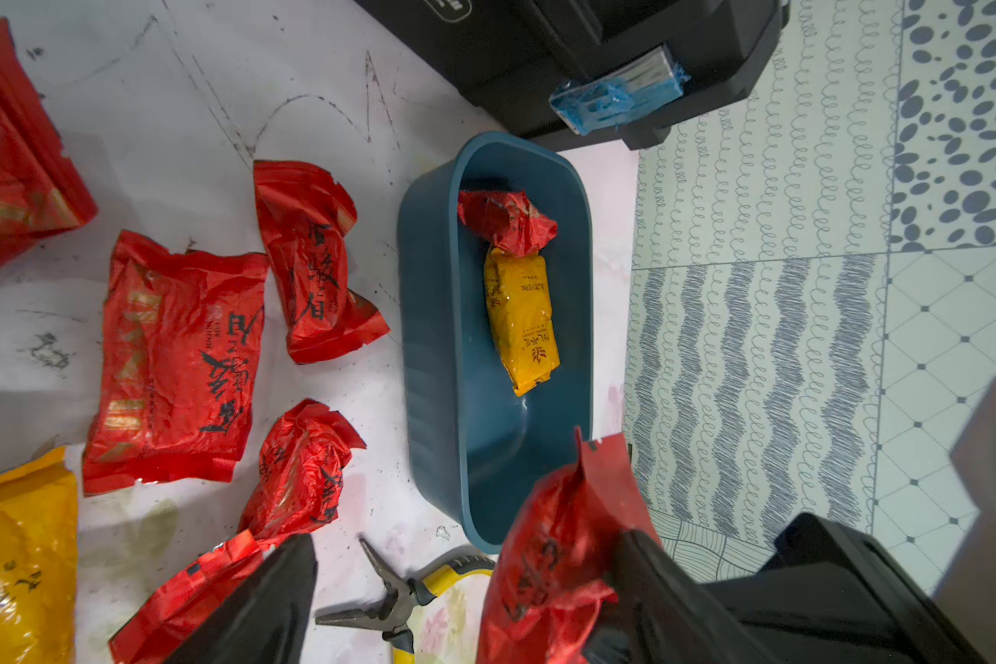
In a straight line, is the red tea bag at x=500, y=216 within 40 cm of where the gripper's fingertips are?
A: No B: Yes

B: Yes

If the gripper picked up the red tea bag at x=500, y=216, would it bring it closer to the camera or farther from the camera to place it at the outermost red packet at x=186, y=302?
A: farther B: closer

B: closer

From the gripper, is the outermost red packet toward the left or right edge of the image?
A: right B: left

B: left

